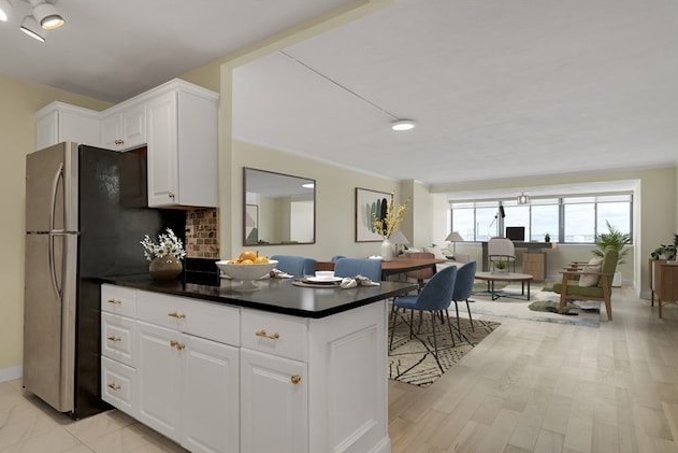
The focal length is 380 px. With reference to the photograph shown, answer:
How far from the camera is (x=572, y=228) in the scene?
32.4 ft

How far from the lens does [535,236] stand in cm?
1039

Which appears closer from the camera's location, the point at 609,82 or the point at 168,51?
the point at 168,51

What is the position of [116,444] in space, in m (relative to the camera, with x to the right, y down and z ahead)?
(-1.22, 1.20, 2.08)

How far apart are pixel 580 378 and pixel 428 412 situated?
147 centimetres

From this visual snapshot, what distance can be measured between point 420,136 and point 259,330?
3884 millimetres

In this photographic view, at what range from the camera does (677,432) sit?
7.28ft

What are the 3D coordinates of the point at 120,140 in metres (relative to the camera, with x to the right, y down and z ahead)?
(-1.69, -0.67, 2.95)

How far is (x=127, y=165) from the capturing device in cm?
265

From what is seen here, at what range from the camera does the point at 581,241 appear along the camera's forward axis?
970 centimetres

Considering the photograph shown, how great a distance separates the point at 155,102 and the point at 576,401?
11.7 ft

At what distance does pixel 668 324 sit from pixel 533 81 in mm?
3903

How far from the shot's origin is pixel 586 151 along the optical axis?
5661mm

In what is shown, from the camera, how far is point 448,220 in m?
11.5

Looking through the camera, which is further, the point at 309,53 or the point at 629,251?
the point at 629,251

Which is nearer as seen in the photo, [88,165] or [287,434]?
[287,434]

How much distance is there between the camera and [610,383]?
2.91 m

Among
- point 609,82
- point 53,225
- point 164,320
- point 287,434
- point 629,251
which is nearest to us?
point 287,434

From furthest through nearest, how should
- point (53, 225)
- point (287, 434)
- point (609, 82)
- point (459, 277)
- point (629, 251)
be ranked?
point (629, 251) → point (459, 277) → point (609, 82) → point (53, 225) → point (287, 434)

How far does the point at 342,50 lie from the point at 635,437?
2951 mm

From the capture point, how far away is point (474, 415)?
241 cm

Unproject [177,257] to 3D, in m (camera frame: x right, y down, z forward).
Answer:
(-1.10, 0.21, 2.60)

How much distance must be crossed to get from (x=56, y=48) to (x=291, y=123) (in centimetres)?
223
